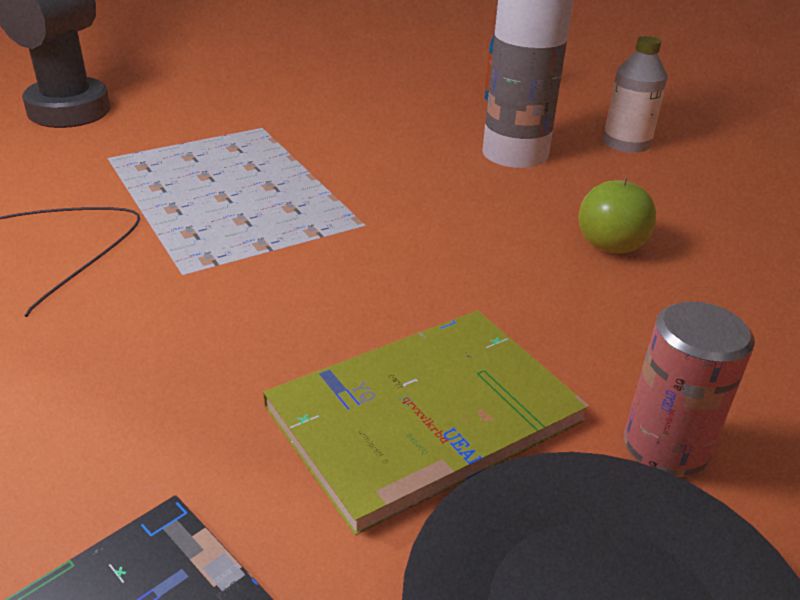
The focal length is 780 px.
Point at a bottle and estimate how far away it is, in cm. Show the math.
Position in the image: (636, 98)
Edge pixels: (624, 151), (650, 37)
Span in the image = sqrt((650 - 624)^2 + (151 - 37)^2) = 117 px
Physical span ≈ 14.8 cm
Distance from the camera = focal length * physical span / span in the image = 780 * 14.8 / 117 = 98.7 cm
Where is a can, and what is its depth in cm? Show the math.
Position in the image: (687, 386)
Edge pixels: (654, 467), (715, 305)
Span in the image = sqrt((715 - 654)^2 + (467 - 305)^2) = 173 px
Physical span ≈ 12.9 cm
Distance from the camera = focal length * physical span / span in the image = 780 * 12.9 / 173 = 58.2 cm
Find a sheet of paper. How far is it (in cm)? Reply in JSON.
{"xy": [229, 199], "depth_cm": 90.9}
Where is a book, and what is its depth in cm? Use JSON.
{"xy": [419, 416], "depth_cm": 60.6}
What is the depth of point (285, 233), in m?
0.852
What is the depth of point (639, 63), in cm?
99.5
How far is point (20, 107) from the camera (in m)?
1.103
